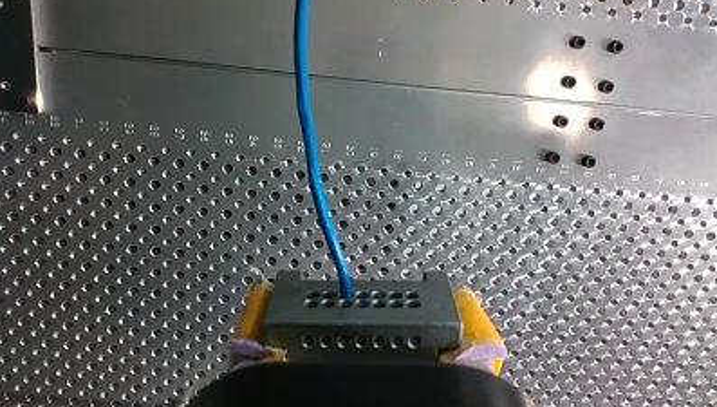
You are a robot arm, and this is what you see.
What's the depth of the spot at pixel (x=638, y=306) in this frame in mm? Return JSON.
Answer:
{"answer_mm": 493}
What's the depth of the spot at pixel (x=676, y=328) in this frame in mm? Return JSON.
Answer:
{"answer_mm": 500}
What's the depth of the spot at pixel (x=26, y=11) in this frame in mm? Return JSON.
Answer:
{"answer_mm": 413}
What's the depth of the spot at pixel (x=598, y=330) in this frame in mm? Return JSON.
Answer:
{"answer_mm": 500}
